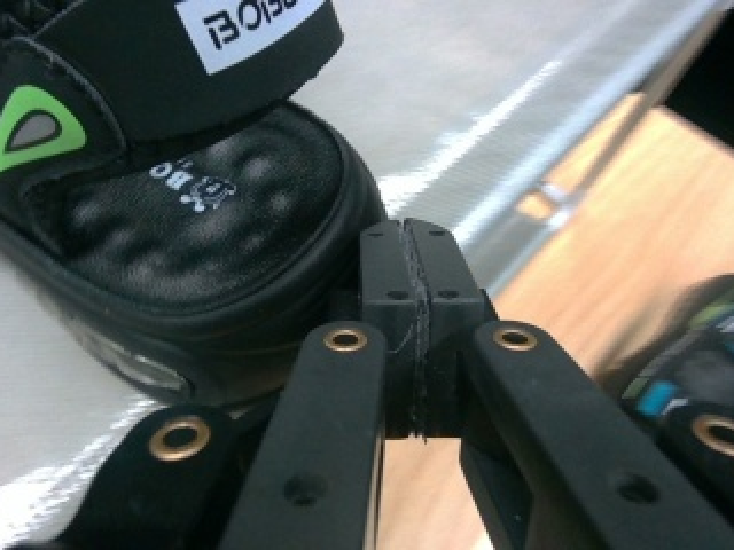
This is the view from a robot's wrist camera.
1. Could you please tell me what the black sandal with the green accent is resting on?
It is resting on a shiny, silvery-grey surface.
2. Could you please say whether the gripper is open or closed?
It is closed.
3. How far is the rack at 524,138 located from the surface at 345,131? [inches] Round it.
2 inches
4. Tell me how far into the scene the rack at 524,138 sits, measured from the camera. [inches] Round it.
6 inches
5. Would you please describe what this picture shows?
A black robotic gripper is beside a black shoe with a strap and a green accent on a silvery surface, with a light wood-coloured floor and another dark, colourful item blurred at the right.
